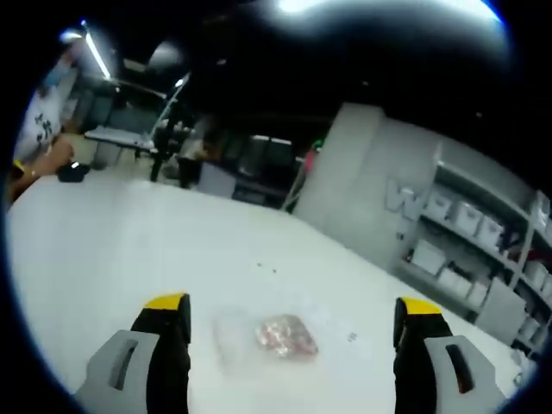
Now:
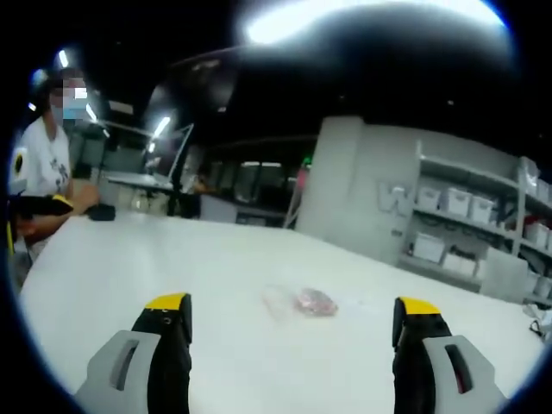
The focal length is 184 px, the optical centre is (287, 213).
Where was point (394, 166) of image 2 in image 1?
[408, 166]
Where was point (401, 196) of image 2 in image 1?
[409, 198]
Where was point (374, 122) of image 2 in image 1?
[395, 117]
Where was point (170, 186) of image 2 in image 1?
[151, 147]
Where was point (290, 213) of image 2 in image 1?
[291, 194]
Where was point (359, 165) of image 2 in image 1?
[371, 157]
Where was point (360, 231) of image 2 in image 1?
[360, 226]
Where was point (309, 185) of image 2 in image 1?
[315, 169]
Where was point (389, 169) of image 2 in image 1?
[402, 168]
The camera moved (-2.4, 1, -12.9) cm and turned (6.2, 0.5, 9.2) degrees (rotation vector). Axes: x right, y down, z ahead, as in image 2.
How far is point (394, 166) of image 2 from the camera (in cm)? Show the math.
In image 1: (408, 166)
Lens distortion: too large to triangulate
Depth by eye ≈ 225.9 cm
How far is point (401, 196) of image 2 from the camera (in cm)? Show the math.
In image 1: (409, 198)
Lens distortion: too large to triangulate
Depth by eye ≈ 216.1 cm
